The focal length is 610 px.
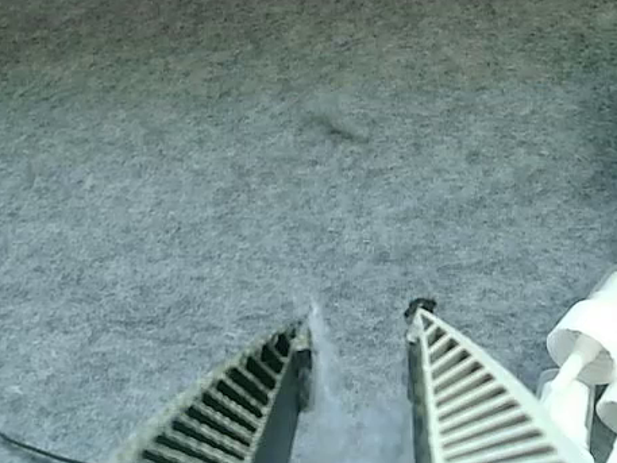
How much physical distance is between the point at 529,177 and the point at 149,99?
0.680 ft

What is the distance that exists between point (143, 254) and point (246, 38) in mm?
150

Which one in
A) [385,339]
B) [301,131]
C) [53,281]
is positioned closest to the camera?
[385,339]

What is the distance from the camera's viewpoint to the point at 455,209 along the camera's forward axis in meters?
0.256

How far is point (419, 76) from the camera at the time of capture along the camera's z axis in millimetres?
309

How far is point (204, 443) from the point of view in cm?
9.7

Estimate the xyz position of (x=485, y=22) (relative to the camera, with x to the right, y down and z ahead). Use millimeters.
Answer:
(94, -111, 323)

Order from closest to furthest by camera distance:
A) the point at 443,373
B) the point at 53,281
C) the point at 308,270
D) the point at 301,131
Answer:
the point at 443,373, the point at 308,270, the point at 53,281, the point at 301,131

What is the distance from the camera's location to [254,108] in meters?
0.320

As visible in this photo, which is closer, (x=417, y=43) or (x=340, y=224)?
(x=340, y=224)

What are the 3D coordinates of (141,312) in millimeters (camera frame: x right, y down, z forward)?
(-71, 34, 259)

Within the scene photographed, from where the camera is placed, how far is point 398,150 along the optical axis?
0.282 meters

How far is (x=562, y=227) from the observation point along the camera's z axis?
240mm

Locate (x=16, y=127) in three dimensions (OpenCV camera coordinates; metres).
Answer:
(-0.163, -0.058, 0.351)

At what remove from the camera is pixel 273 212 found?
0.276 m

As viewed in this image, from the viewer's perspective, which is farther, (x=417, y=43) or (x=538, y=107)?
(x=417, y=43)

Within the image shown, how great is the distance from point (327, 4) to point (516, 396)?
30.6 cm

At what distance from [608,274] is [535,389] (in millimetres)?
52

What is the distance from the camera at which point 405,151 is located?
28.1 cm

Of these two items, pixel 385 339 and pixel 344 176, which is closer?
pixel 385 339

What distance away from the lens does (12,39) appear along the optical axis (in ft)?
1.328

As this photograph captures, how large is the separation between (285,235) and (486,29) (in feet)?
0.520

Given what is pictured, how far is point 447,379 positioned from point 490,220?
15.3 centimetres
